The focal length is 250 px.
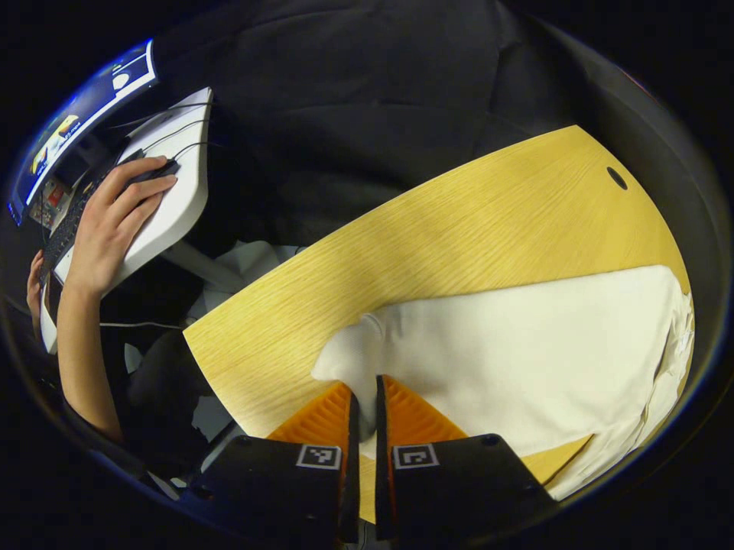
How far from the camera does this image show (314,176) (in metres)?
0.684

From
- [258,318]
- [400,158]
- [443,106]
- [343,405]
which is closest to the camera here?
[343,405]

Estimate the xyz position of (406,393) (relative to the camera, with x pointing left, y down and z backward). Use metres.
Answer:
(-0.021, 0.073, -0.116)

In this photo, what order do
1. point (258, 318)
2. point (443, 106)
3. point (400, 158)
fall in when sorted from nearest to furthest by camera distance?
point (258, 318), point (443, 106), point (400, 158)

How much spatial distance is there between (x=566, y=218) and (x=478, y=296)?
155mm

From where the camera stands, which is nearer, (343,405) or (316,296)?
(343,405)

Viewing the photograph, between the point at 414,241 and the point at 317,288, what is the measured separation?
79 mm

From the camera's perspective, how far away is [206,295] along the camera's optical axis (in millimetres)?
1000

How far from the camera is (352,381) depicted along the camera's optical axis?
128 millimetres

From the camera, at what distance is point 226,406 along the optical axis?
131 millimetres

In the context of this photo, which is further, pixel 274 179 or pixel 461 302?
pixel 274 179

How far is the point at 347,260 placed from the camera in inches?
6.68

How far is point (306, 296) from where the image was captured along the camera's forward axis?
0.526 ft

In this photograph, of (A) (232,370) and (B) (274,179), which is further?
(B) (274,179)

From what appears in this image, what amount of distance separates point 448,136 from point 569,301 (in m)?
0.596

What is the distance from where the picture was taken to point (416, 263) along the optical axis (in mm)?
169

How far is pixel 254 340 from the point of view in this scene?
0.149m

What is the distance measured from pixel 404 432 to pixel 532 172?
29.8 cm

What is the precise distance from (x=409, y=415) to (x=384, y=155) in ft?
2.250

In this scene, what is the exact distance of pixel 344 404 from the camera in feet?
0.350

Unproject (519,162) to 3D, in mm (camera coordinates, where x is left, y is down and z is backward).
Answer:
(-173, -149, -212)

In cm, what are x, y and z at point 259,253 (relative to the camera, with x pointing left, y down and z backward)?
(51.6, -11.7, -109.2)

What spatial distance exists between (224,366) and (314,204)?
0.768 m
